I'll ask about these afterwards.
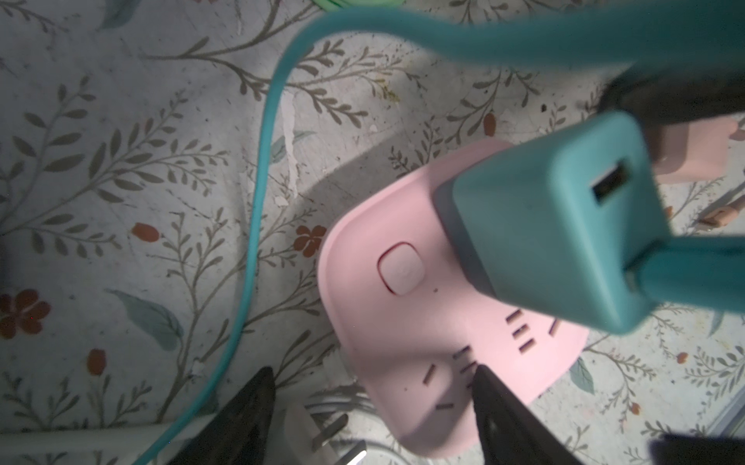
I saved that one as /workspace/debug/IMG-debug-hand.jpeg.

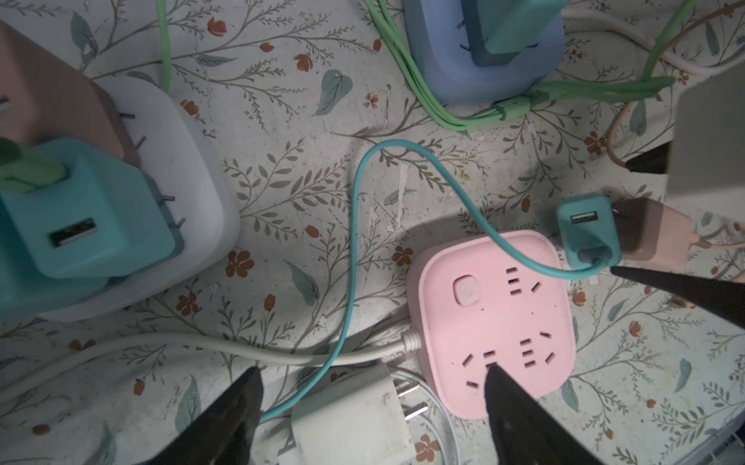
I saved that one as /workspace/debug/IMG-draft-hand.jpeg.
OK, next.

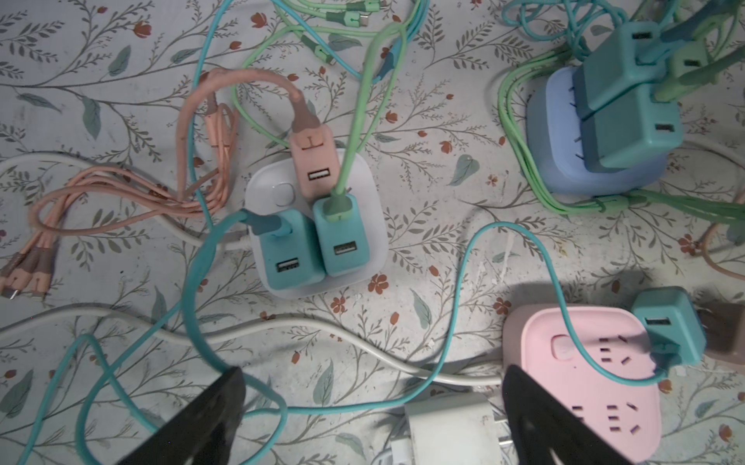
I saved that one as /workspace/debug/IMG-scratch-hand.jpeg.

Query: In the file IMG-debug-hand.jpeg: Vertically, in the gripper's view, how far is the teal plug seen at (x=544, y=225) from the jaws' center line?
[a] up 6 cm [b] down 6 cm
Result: a
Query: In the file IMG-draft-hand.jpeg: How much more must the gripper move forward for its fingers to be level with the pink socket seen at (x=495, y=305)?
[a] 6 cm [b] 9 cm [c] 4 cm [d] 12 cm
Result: a
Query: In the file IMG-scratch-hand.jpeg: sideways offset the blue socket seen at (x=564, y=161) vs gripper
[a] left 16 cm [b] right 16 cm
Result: b
